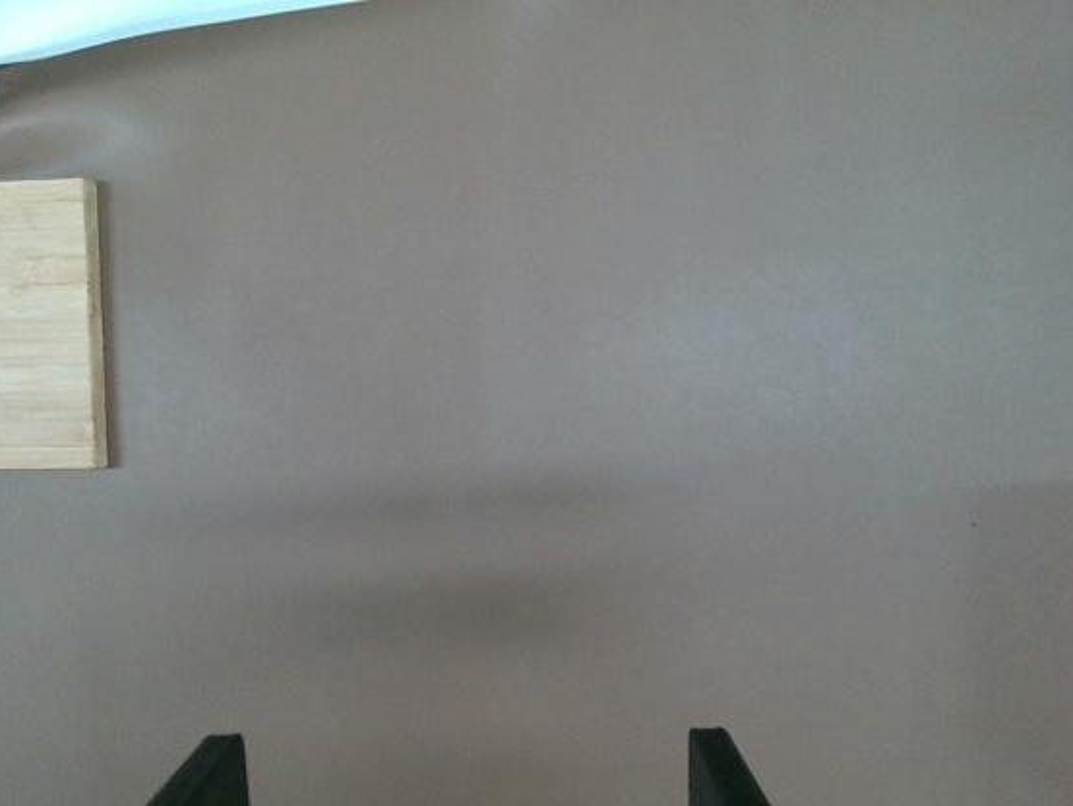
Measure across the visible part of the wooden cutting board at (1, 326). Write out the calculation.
Actual size ≈ 23.7 cm
Opposite edges: (1, 183), (1, 467)
Size in the image = 467 - 183 = 284 px
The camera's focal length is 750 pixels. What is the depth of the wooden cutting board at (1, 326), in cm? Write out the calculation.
Depth = focal length * actual size / size in the image = 750 * 23.7 / 284 = 62.6 cm
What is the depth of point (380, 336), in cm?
59.2
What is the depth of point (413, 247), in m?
0.58
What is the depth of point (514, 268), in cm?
57.3
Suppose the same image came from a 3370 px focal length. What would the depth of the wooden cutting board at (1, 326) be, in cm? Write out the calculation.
Depth = focal length * actual size / size in the image = 3370 * 23.7 / 284 = 281.2 cm
